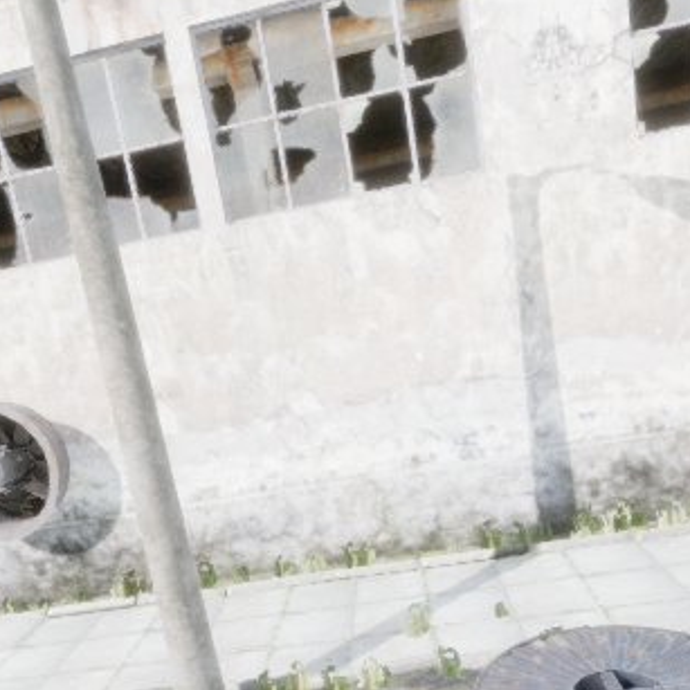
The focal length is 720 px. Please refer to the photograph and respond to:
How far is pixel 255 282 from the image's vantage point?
10906mm

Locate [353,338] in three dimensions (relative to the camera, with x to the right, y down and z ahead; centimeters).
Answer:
(11, -3, 1088)

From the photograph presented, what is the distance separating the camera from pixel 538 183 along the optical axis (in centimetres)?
1065

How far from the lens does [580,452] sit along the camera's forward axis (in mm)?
10814

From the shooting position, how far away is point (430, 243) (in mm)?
10761

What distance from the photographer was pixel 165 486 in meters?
6.55

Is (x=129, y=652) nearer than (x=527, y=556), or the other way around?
(x=129, y=652)

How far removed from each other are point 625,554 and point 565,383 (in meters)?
2.58

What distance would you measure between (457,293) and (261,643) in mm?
5633

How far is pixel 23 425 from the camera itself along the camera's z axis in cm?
1054

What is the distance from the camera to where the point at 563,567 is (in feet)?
31.5

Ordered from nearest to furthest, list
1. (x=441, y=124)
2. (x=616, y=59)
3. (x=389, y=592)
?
(x=389, y=592) → (x=616, y=59) → (x=441, y=124)

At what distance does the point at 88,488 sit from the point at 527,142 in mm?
8283

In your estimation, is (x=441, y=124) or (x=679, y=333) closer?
(x=679, y=333)

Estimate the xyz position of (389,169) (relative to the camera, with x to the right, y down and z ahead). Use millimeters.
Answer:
(1600, -6273, 28814)

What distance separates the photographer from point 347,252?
35.5 ft

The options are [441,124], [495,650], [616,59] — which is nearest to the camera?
[495,650]

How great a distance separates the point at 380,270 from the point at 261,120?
2.70 metres

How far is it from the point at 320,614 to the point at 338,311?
173 inches

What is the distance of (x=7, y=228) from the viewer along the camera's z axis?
29639 mm

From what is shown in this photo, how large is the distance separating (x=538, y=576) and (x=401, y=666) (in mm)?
2911

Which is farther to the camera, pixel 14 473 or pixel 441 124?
pixel 441 124

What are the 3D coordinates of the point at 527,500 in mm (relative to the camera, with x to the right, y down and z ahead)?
(2766, 2409, 10890)
